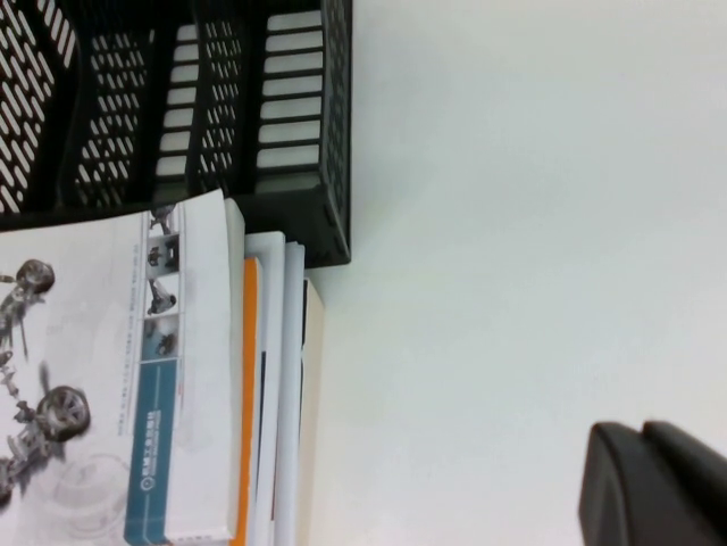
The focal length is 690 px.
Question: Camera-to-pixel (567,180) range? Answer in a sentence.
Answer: The range from the camera to pixel (567,180) is 49.0 cm.

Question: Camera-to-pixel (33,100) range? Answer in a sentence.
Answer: The range from the camera to pixel (33,100) is 51.4 cm.

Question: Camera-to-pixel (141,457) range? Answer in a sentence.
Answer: The range from the camera to pixel (141,457) is 35.0 cm.

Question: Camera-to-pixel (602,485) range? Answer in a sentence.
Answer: The range from the camera to pixel (602,485) is 10.7 cm.

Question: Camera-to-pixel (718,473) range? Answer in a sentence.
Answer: The range from the camera to pixel (718,473) is 9.5 cm.

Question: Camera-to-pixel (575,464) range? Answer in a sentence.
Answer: The range from the camera to pixel (575,464) is 40.4 cm.

